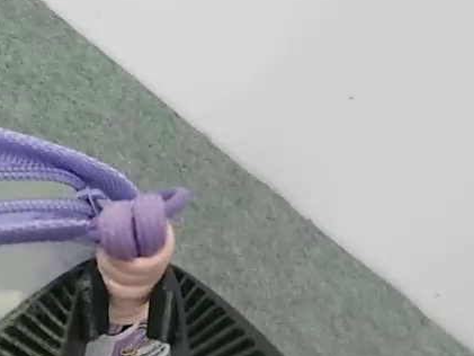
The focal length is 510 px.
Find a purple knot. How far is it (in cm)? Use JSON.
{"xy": [128, 229], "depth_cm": 11.2}
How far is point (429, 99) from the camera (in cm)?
44.2
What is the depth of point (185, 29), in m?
0.488
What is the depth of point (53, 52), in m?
0.487
